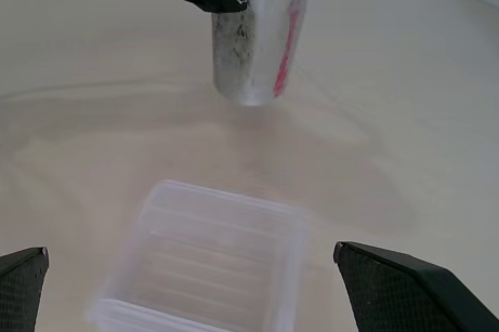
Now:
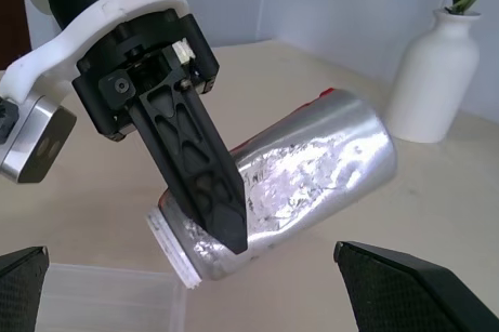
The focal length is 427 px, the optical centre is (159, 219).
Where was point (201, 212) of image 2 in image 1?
moved
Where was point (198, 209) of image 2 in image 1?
moved
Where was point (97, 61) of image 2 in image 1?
moved
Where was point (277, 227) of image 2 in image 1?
moved
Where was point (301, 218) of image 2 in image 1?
moved
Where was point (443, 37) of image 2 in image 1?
out of view
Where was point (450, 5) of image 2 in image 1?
out of view
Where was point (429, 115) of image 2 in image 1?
out of view
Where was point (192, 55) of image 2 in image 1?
moved
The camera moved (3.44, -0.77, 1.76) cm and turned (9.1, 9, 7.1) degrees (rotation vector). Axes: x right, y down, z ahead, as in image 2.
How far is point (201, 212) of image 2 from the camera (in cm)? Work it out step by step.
Same point in image 1: it moved, so can't triangulate
Depth ~ 17.4 cm
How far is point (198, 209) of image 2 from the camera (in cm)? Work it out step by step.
Same point in image 1: it moved, so can't triangulate
Depth ~ 17.4 cm
